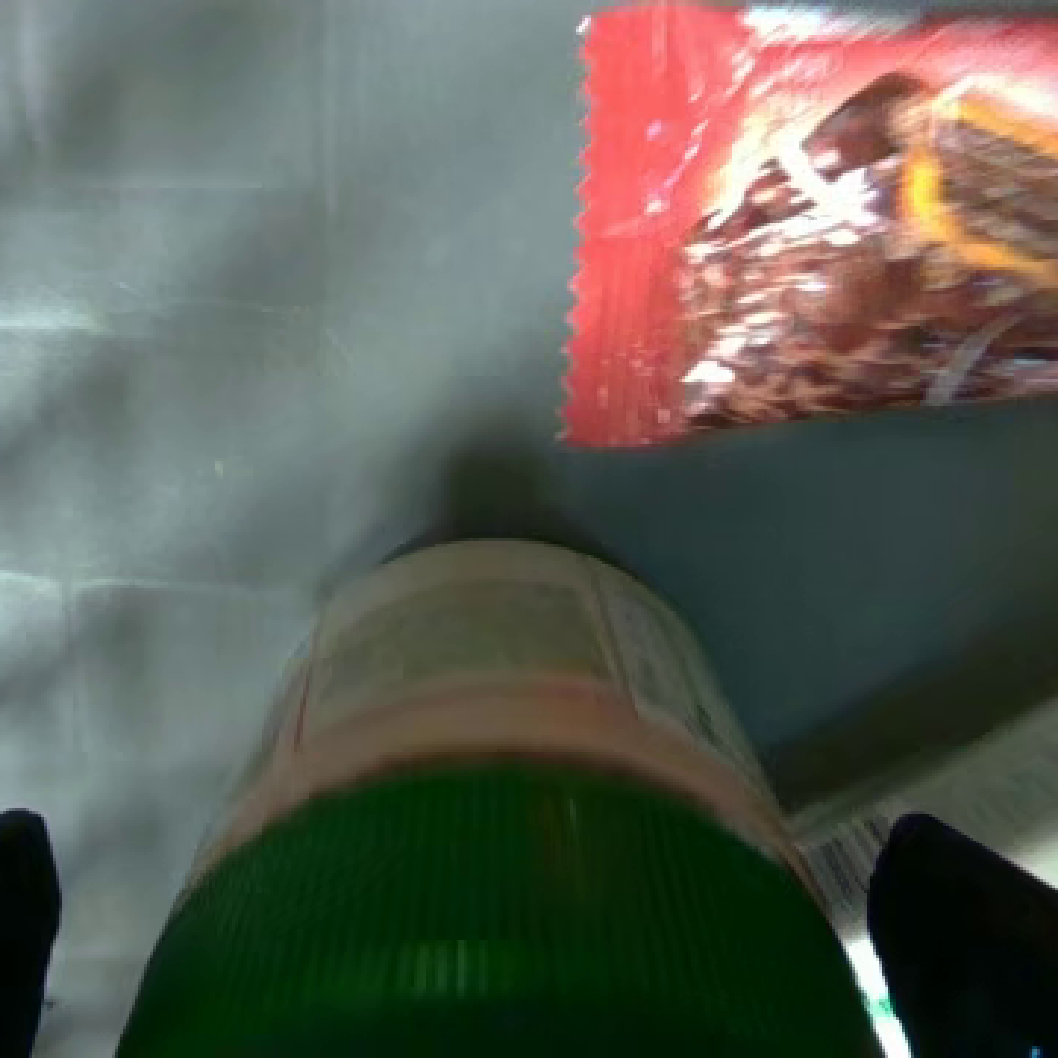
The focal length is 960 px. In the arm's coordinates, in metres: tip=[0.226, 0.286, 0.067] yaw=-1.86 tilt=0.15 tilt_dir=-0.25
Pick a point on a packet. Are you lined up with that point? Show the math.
Packet: pixel (930, 210)
Spot straight below the gripper: (454, 654)
Error right in the image ≈ 0.053 m
Error up in the image ≈ 0.064 m
Image right, in the arm's axes = (cos(yaw), sin(yaw)) = (cos(-1.86), sin(-1.86)) = (-0.285, -0.958)
Image up, in the arm's axes = (-sin(yaw), cos(yaw)) = (0.958, -0.285)
Move = error right × image right + error up × image up = 0.053 × (-0.285, -0.958) + 0.064 × (0.958, -0.285) = (0.046, -0.069) m
New position = tip + move = (0.226, 0.286) + (0.046, -0.069) = (0.272, 0.217) m
Length of the move = √(0.046² + (-0.069)²) = 0.083 m
Lined up (within 0.02 m)? 0.083 ≥ 0.02, so no
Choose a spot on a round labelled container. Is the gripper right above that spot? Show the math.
Round labelled container: pixel (498, 871)
Spot straight below the gripper: (454, 654)
Error right in the image ≈ 0.003 m
Error up in the image ≈ 0.018 m, ignoring height (the point only appears below the landing spot because of the viewpoint)
Image right, in the arm's axes = (cos(yaw), sin(yaw)) = (cos(-1.86), sin(-1.86)) = (-0.285, -0.958)
Image up, in the arm's axes = (-sin(yaw), cos(yaw)) = (0.958, -0.285)
Move = error right × image right + error up × image up = 0.003 × (-0.285, -0.958) + 0.018 × (0.958, -0.285) = (0.016, -0.008) m
New position = tip + move = (0.226, 0.286) + (0.016, -0.008) = (0.242, 0.278) m
Length of the move = √(0.016² + (-0.008)²) = 0.018 m
Lined up (within 0.02 m)? 0.018 < 0.02, so yes
